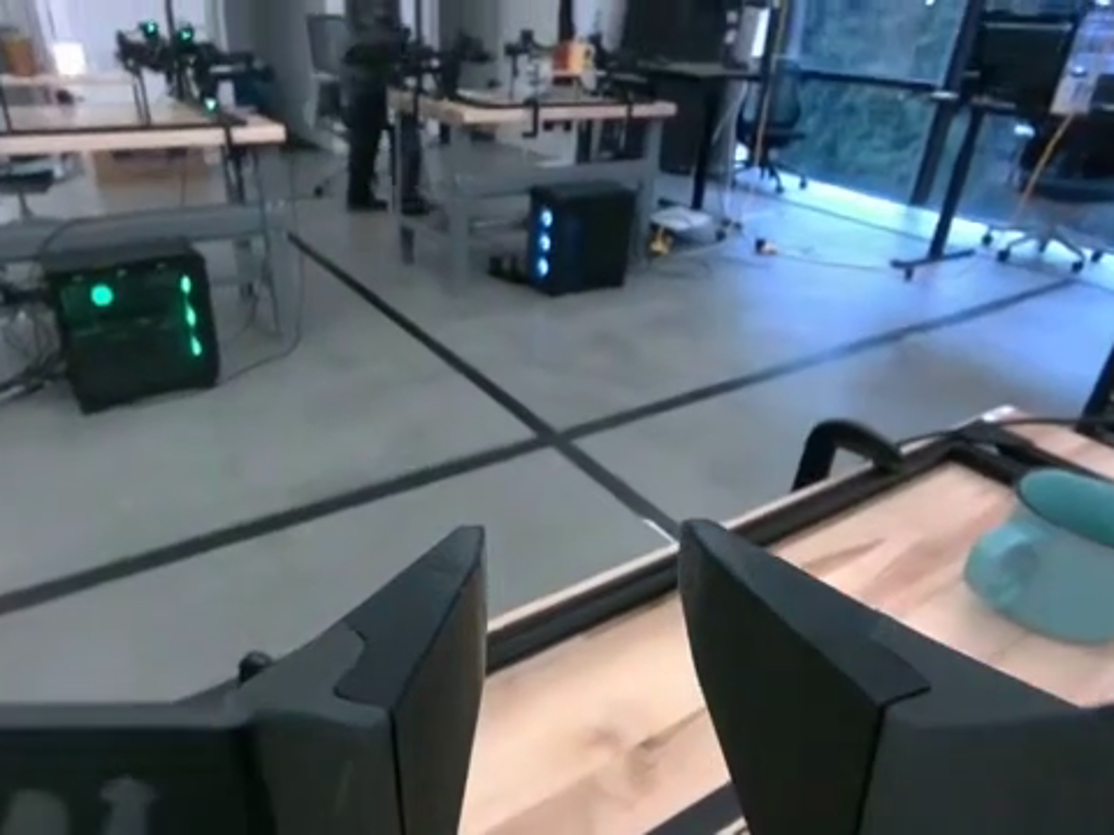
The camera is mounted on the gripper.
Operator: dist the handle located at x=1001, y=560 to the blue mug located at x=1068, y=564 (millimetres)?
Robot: 42 mm
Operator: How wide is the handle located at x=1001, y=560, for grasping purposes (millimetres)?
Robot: 47 mm
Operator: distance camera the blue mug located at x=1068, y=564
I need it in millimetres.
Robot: 537 mm
